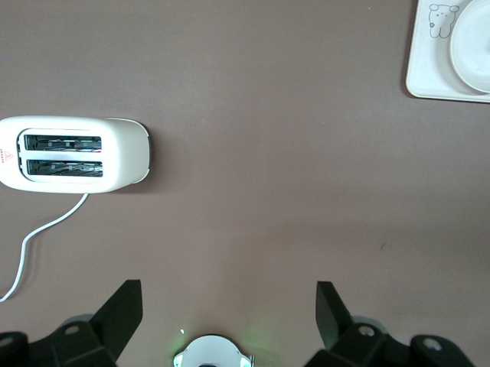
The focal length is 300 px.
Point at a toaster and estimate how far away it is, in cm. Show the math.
Position in the image: (73, 153)
Edges: (73, 192), (75, 117)
Size in pixels = sqrt((75 - 73)**2 + (192 - 117)**2) = 75 px
Actual size ~ 12.7 cm
Distance = focal length * actual size / size in pixels = 300 * 12.7 / 75 = 50.8 cm
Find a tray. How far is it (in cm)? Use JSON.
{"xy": [429, 73], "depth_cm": 61.2}
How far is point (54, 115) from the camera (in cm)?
62.9
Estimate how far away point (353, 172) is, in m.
0.65
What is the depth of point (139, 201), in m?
0.66
